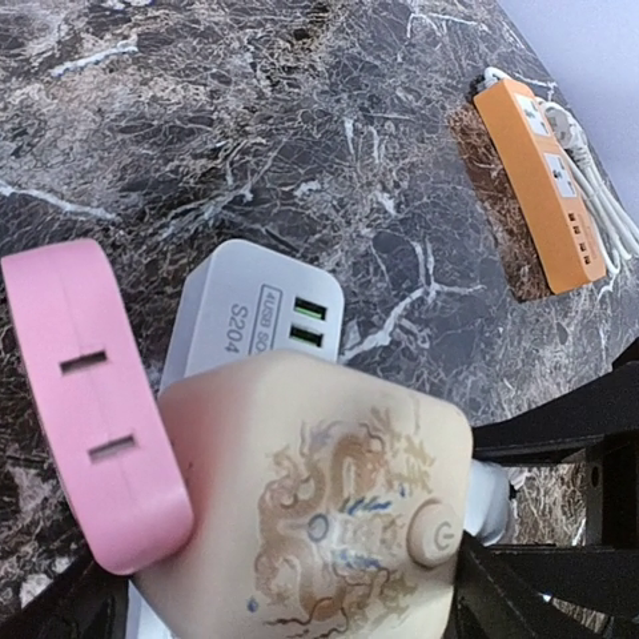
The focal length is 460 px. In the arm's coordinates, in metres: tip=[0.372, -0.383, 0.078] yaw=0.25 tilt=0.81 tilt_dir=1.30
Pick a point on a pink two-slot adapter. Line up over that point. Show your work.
Pink two-slot adapter: pixel (120, 475)
Where the gripper would land: (287, 563)
Error right in the picture ≈ -0.040 m
Error up in the picture ≈ 0.024 m
Picture right, in the arm's axes = (cos(yaw), sin(yaw)) = (cos(0.25), sin(0.25)) = (0.969, 0.247)
Picture up, in the arm's axes = (-sin(yaw), cos(yaw)) = (-0.247, 0.969)
Move = error right × picture right + error up × picture up = -0.040 × (0.969, 0.247) + 0.024 × (-0.247, 0.969) = (-0.045, 0.013) m
Target = tip + move = (0.372, -0.383) + (-0.045, 0.013) = (0.327, -0.370) m
Length of the move = √((-0.045)² + 0.013²) = 0.047 m
Already lined up (within 0.02 m)? 0.047 ≥ 0.02, so no
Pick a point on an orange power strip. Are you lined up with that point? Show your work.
Orange power strip: pixel (534, 160)
Where the gripper would land: (287, 563)
Error right in the picture ≈ 0.214 m
Error up in the picture ≈ 0.201 m
Picture right, in the arm's axes = (cos(yaw), sin(yaw)) = (cos(0.25), sin(0.25)) = (0.969, 0.247)
Picture up, in the arm's axes = (-sin(yaw), cos(yaw)) = (-0.247, 0.969)
Move = error right × picture right + error up × picture up = 0.214 × (0.969, 0.247) + 0.201 × (-0.247, 0.969) = (0.158, 0.248) m
Target = tip + move = (0.372, -0.383) + (0.158, 0.248) = (0.530, -0.135) m
Length of the move = √(0.158² + 0.248²) = 0.294 m
Lined up (within 0.02 m)? 0.294 ≥ 0.02, so no
